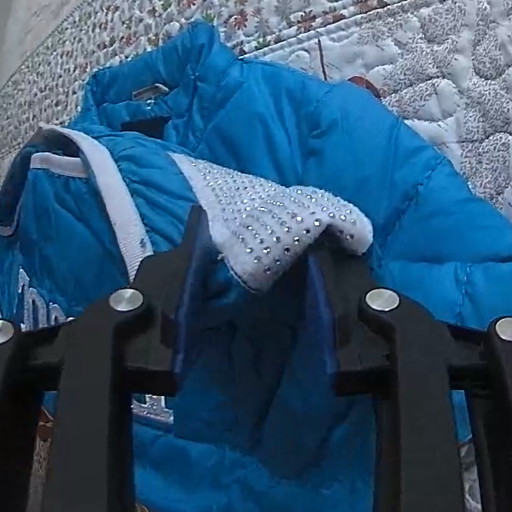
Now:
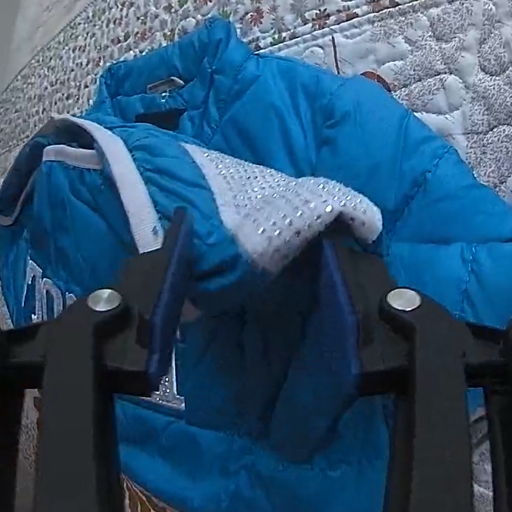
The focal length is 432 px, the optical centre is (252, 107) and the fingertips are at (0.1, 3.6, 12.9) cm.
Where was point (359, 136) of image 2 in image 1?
[346, 145]
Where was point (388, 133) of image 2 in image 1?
[378, 142]
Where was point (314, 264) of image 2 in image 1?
[301, 277]
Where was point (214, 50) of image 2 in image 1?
[197, 56]
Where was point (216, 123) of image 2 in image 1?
[201, 132]
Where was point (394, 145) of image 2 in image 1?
[384, 155]
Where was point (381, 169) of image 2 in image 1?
[371, 181]
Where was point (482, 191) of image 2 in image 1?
[478, 205]
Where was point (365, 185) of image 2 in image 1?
[354, 196]
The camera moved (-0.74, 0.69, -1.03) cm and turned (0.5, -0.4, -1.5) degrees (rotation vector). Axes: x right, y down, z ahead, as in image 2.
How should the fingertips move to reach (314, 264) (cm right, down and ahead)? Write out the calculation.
Same point in image 1: (301, 277)
Lens distortion: too large to triangulate
Depth by eye: about 12.1 cm
Right of the camera: about 1.8 cm
Down from the camera: about 4.6 cm
Offset = (right, down, depth) - fingertips = (1.8, 4.6, 12.1) - (0.1, 3.6, 12.9) = (1.7, 1.0, -0.8) cm
Would closing now pinch that exact spot? yes
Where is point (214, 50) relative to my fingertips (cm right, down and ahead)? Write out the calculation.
Same point in image 1: (197, 56)
Lens distortion: small
Without the rotation = (197, 56) rotated by (-0.5, 0.4, 1.5) degrees = (201, 58)
Shift in x = 201 - 214 = -13 px
Pixels from centre = 201 - 252 = -51 px
Depth = (focal length * move right - pixels from centre * move ahead) / shift = (432 * (-0.74) - (-51) * (-1.03)) / (-13) = (-319.68 - 52.53) / (-13) = -372.21 / (-13) = 28.6 cm
Right of the camera = (x - centre x) * depth / focal length = (214 - 252) * 28.6 / 432 = -2.5 cm
Down from the camera = (y - centre y) * depth / focal length = (50 - 107) * 28.6 / 432 = -3.8 cm
Offset = (right, down, depth) - fingertips = (-2.5, -3.8, 28.6) - (0.1, 3.6, 12.9) = (-2.6, -7.4, 15.7) cm
Would closing now pinch that exact spot? no
